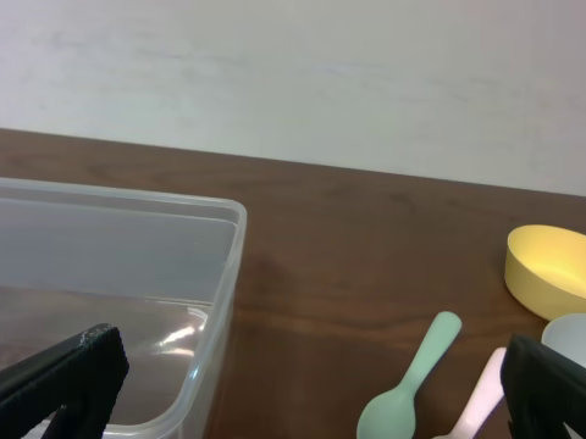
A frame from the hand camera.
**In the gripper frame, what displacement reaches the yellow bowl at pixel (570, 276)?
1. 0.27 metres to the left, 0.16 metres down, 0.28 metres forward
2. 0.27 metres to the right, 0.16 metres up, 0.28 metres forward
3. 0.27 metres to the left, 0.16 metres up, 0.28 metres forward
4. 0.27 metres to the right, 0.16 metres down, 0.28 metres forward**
4

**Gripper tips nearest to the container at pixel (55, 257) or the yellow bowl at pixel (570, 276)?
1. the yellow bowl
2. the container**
2

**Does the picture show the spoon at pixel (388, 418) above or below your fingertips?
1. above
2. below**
2

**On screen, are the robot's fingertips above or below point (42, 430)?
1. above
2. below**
1

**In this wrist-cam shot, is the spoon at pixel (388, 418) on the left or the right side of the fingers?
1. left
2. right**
2

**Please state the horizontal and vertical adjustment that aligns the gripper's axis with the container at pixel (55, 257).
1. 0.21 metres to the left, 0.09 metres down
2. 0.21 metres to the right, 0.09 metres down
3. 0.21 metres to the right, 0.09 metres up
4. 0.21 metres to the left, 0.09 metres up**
1

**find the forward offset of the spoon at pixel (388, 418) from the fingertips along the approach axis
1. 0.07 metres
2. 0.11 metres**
2

